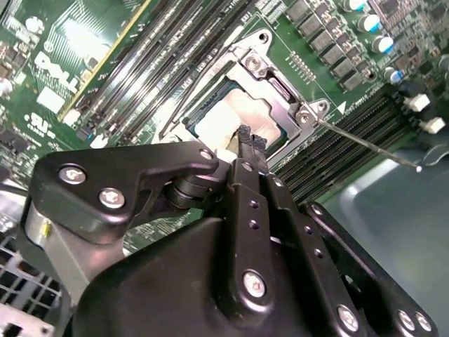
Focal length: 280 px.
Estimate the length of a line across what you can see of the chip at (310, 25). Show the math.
Real size ≈ 1.0 cm
Edge pixels: (301, 32), (319, 20)
Apparent size = √((319 − 301)² + (32 − 20)²) = 22 px
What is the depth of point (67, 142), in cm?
18.5
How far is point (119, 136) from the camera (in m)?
0.177
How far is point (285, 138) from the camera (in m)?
0.177
